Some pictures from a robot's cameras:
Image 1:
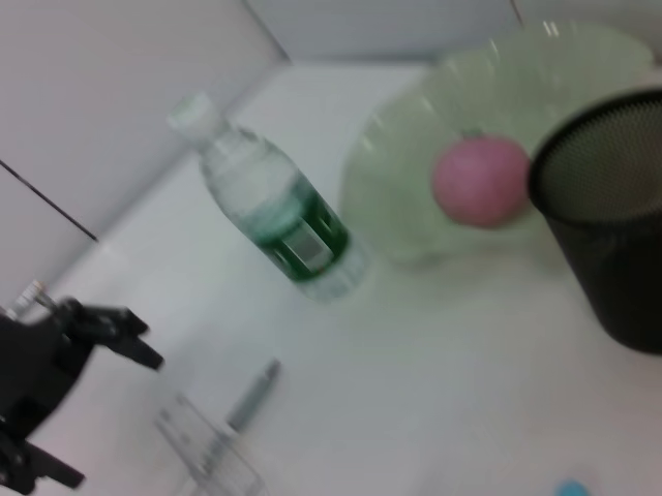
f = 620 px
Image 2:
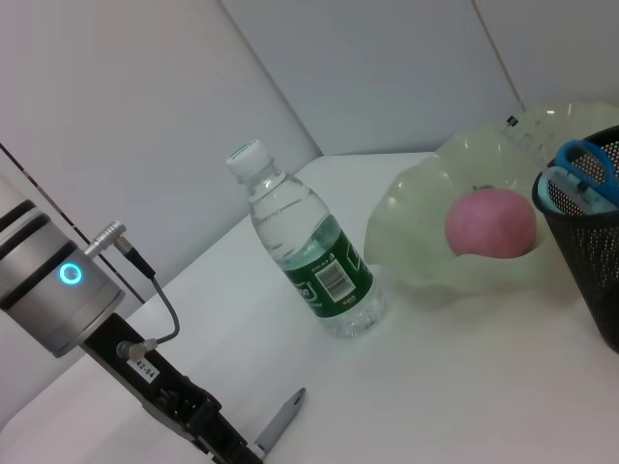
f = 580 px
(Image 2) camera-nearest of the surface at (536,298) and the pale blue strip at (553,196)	pale blue strip at (553,196)
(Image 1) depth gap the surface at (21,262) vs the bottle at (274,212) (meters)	0.364
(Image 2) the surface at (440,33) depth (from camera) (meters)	0.587
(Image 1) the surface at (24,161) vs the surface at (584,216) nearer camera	surface at (584,216)
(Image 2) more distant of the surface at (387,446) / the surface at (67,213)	surface at (67,213)
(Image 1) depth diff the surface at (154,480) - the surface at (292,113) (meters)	-0.299
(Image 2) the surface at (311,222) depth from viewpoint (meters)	0.446
